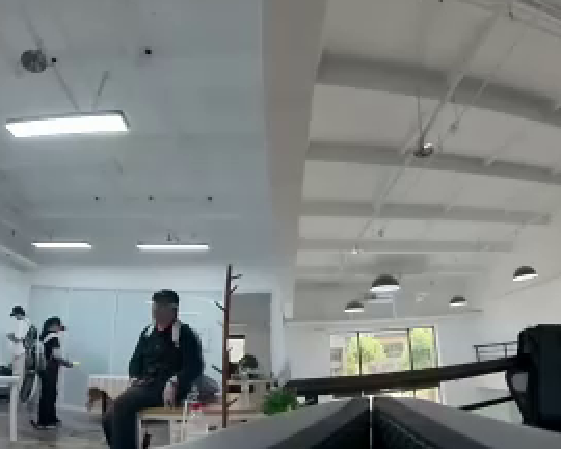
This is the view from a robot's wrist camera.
- Out of point (136,123) and point (198,229), which one is the farther away? Tell me briefly.
- I'd go with point (198,229).
- Going by depth from the camera, is point (277,142) the nearer one relative to point (119,127)? Return a boolean.
- True
- How far from the camera would you say point (466,292) is? [meters] Tell me briefly.
- 6.56 m or so.
- Estimate the distance between the camera and point (468,55). [meters] Tell me briefly.
- I'd say 2.48 m.
- Report the depth value at point (354,92). [meters] Tell me briefly.
- Estimated at 3.42 m.
